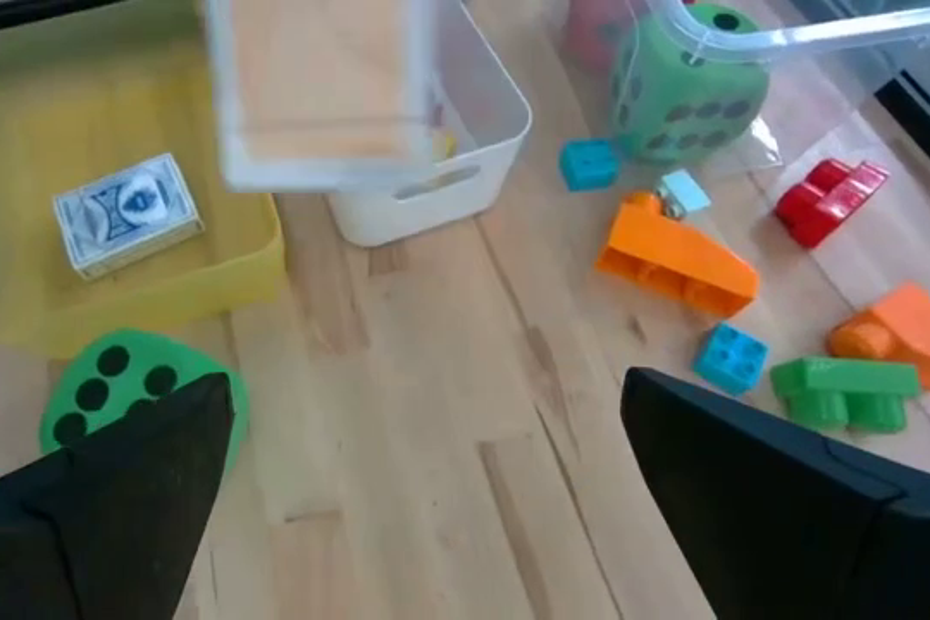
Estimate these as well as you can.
three-part gripper move to the green die near (688, 100):
right: 167 millimetres; up: 54 millimetres; forward: 254 millimetres
forward distance from the gripper tips along the approach axis to the small blue block near (729, 360):
210 millimetres
TCP lateral offset to the small blue block near (729, 360):
right: 197 millimetres
